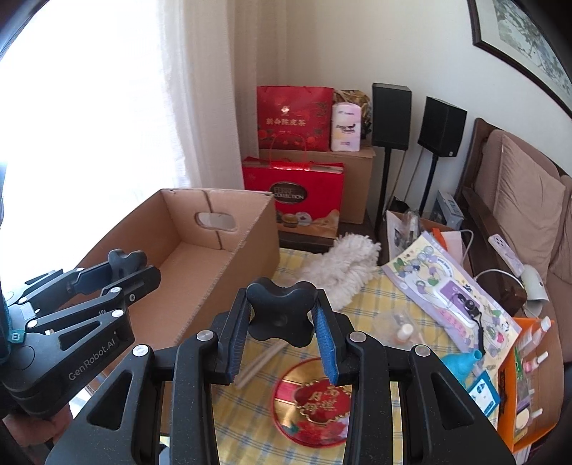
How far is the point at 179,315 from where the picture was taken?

About 32.7 cm.

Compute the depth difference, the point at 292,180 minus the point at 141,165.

About 29.4 cm.

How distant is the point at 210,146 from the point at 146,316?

About 35.6 cm.

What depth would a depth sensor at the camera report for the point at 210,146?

About 41.4 cm.

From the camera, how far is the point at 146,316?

About 32.3 cm.

